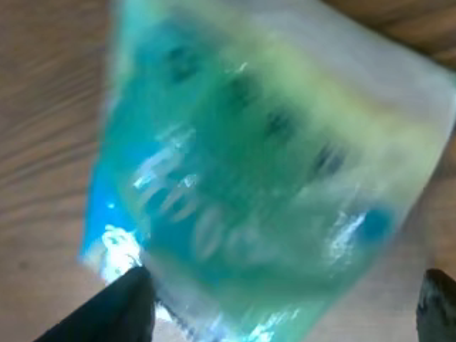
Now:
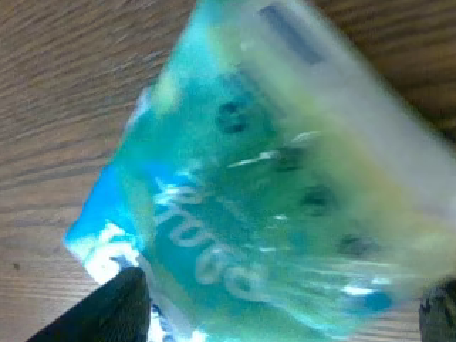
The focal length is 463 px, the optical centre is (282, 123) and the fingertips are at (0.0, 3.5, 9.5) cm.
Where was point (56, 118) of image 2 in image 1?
[44, 107]
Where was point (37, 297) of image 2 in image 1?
[48, 295]
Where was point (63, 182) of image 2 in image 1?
[58, 173]
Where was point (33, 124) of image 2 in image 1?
[23, 116]
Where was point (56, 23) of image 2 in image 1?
[32, 9]
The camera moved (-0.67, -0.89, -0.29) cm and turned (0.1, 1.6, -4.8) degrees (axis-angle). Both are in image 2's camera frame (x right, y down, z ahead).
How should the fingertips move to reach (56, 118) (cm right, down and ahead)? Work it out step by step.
Same point in image 1: (44, 107)
Lens distortion: small
Without the rotation = (44, 107) rotated by (-0.1, -1.6, 4.8) degrees = (30, 87)
Parallax in y = 87 - 118 = -31 px
Pixels from centre = 87 - 123 = -36 px
Depth = (focal length * move down - pixels from centre * move ahead) / parallax = (463 * (-0.89) - (-36) * (-0.29)) / (-31) = (-412.07 - 10.44) / (-31) = -422.51 / (-31) = 13.6 cm
Right of the camera = (x - centre x) * depth / focal length = (56 - 282) * 13.6 / 463 = -6.6 cm
Down from the camera = (y - centre y) * depth / focal length = (118 - 123) * 13.6 / 463 = -0.1 cm
From the fingertips = (right, down, depth) - fingertips = (-6.6, -0.1, 13.6) - (0.0, 3.5, 9.5) = (-6.6, -3.6, 4.1) cm
Would the fingertips close on that exact spot? no
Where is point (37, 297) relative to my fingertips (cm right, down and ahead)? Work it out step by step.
Same point in image 1: (48, 295)
Lens distortion: small
Without the rotation = (48, 295) rotated by (-0.1, -1.6, 4.8) degrees = (17, 277)
Parallax in x = 17 - 37 = -20 px
Pixels from centre = 17 - 282 = -265 px
Depth = (focal length * move right - pixels from centre * move ahead) / parallax = (463 * (-0.67) - (-265) * (-0.29)) / (-20) = (-310.21 - 76.85) / (-20) = -387.06 / (-20) = 19.4 cm
Right of the camera ~ -10.4 cm
Down from the camera ~ 7.4 cm
From the fingertips = (right, down, depth) - fingertips = (-10.4, 7.4, 19.4) - (0.0, 3.5, 9.5) = (-10.4, 3.9, 9.9) cm
Would the fingertips close on that exact spot? no
